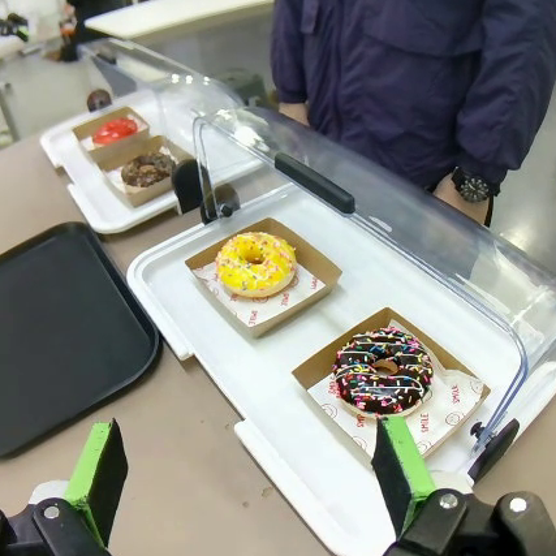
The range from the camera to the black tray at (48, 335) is fifty-two centimetres.
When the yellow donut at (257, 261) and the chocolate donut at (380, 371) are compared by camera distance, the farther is the yellow donut.
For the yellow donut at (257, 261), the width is nine centimetres.
